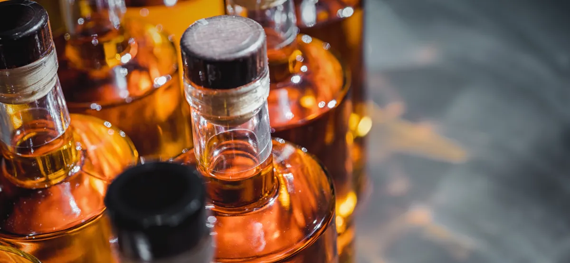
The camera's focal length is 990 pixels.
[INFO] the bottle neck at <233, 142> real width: 0.031 m
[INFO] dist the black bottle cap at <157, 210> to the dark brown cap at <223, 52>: 0.072 m
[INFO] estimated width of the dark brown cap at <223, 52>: 0.030 m
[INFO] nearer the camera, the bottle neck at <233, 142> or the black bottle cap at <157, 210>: The black bottle cap
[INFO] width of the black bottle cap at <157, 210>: 0.031 m
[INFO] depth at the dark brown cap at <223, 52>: 0.352 m
